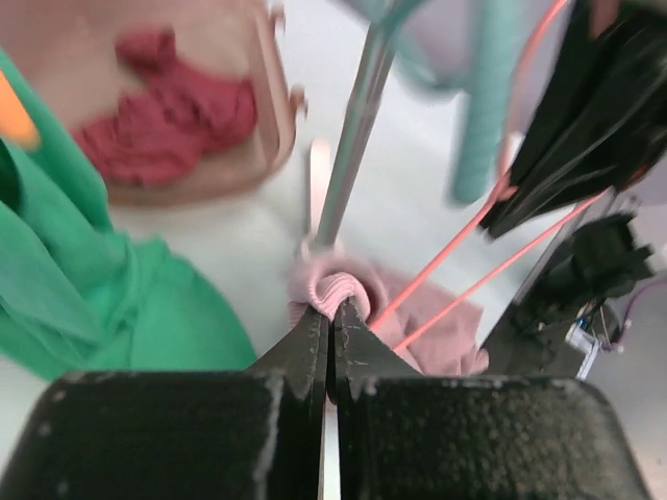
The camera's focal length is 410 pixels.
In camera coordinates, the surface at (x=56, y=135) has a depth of 10.4 in.
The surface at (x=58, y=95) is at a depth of 22.0 in.
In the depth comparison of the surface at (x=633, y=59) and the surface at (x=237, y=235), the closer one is the surface at (x=633, y=59).
